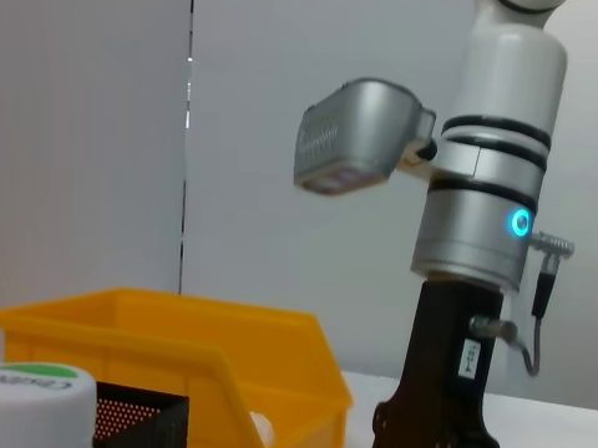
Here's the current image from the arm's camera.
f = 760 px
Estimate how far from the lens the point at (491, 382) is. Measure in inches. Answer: 34.1 in
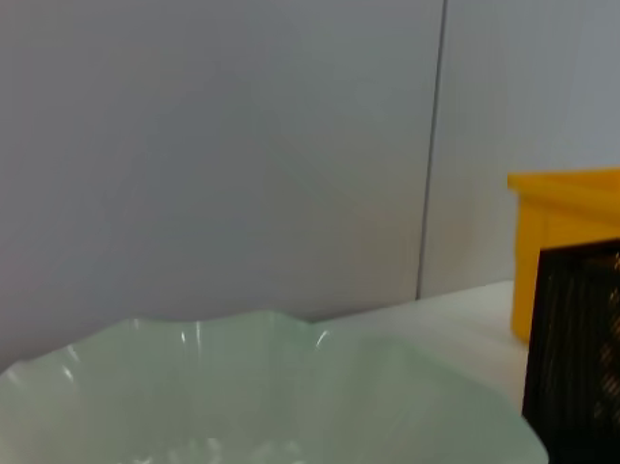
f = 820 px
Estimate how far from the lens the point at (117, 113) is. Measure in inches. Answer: 18.5 in
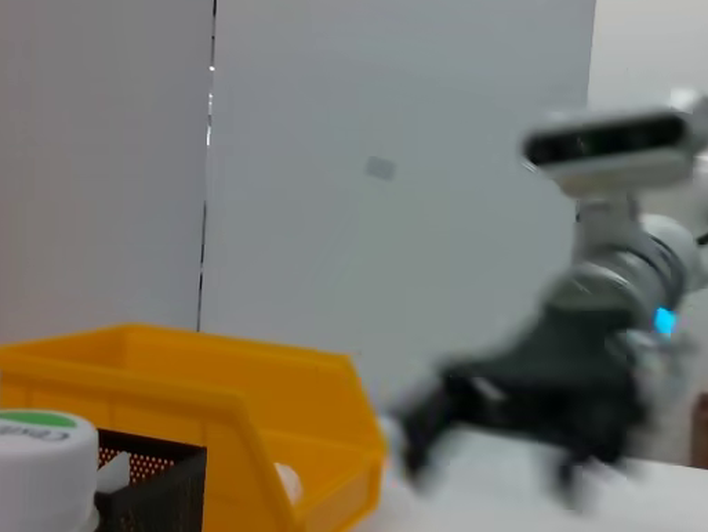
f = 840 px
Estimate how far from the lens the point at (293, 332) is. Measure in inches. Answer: 36.2 in
